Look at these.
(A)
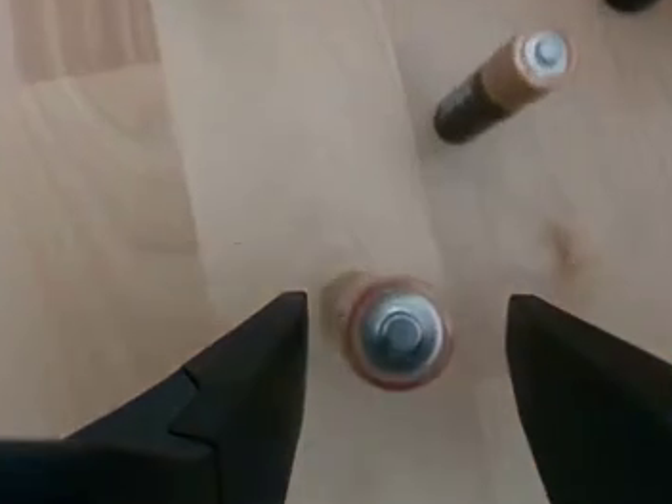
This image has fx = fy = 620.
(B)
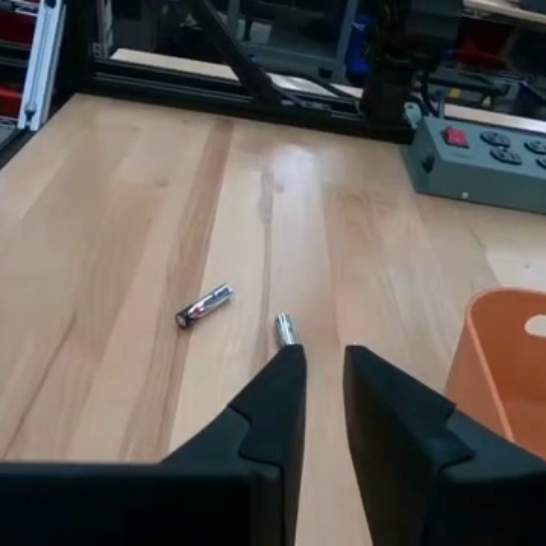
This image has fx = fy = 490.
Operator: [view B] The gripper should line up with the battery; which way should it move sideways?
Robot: left
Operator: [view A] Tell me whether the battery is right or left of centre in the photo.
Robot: right
